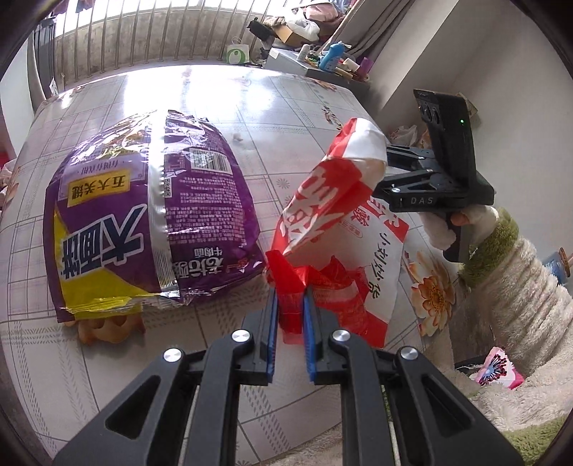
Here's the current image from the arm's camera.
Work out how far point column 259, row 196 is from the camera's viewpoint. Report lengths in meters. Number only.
0.21
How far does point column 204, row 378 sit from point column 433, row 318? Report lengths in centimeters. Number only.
25
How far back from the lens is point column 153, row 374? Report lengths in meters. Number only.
0.05
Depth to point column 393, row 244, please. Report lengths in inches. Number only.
9
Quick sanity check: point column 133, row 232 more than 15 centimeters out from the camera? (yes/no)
no
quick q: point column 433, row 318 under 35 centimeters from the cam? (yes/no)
yes
